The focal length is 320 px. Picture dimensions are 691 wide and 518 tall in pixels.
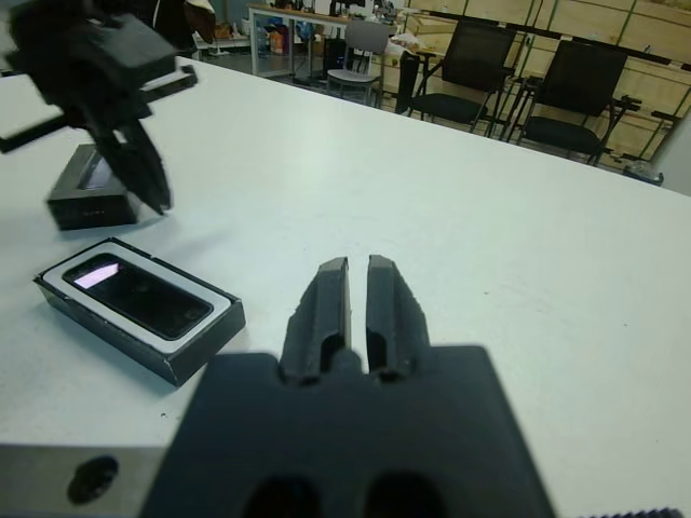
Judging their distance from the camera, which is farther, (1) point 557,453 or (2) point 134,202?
(2) point 134,202

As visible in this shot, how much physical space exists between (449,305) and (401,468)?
0.193 metres

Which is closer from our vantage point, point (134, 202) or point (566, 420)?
point (566, 420)

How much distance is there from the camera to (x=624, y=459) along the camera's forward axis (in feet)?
0.517

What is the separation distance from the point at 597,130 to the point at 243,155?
2.682m

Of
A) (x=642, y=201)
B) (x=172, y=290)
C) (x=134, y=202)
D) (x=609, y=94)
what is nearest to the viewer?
(x=172, y=290)

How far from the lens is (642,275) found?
285 mm

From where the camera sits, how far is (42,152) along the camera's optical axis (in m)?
0.328

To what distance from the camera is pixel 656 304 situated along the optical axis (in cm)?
25.6

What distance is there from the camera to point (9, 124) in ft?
1.233

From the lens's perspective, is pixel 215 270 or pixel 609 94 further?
pixel 609 94

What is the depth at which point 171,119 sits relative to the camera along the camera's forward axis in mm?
442

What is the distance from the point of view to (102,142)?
210 mm

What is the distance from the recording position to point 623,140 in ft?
7.245

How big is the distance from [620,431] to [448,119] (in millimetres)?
2335

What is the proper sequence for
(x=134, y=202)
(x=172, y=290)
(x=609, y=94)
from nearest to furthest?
(x=172, y=290), (x=134, y=202), (x=609, y=94)

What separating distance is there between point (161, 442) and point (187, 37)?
2.682 m

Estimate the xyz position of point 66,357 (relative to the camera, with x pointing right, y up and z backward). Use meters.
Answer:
(-0.150, -0.042, -0.163)

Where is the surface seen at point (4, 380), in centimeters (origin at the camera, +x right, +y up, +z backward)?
(-17.1, -5.0, -14.8)

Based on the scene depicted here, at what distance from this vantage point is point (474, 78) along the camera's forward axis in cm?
227.8

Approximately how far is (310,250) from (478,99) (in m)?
2.650

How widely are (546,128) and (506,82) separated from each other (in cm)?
56.4

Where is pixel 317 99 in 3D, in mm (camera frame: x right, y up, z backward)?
(-72, 331, -598)
